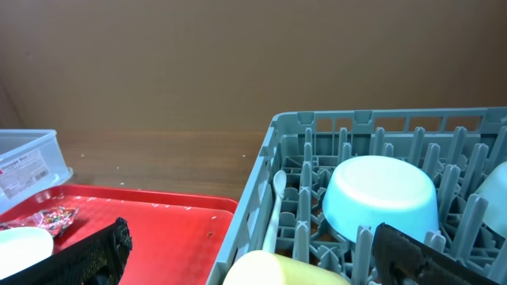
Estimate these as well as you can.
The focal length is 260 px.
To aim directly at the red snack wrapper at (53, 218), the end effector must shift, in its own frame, down.
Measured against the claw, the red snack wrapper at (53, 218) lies left.
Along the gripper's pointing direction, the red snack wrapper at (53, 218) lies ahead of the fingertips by 8.6 in.
